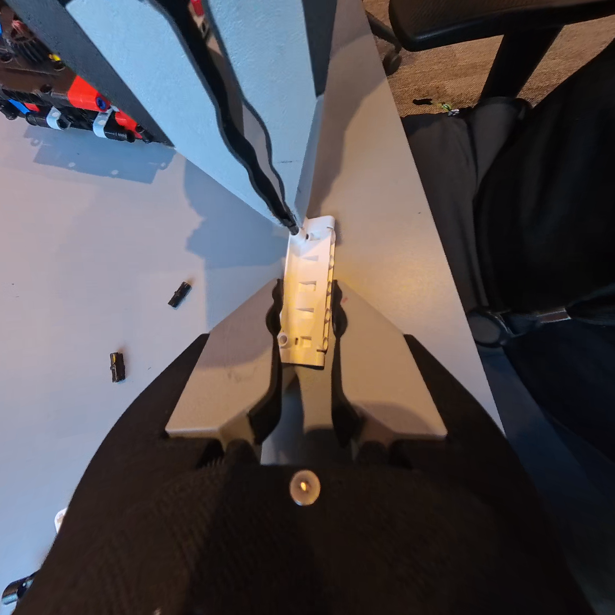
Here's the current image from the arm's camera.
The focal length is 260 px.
> closest to cam between point (x=4, y=77) and point (x=536, y=593)?
Point (x=536, y=593)
> Depth to point (x=297, y=298), please.
14.9 centimetres
> depth of point (x=327, y=299)
14.6 centimetres
> depth check: point (x=223, y=110) vs point (x=6, y=146), which is farther
Point (x=6, y=146)
> Camera distance of point (x=392, y=226)?
16.3 centimetres
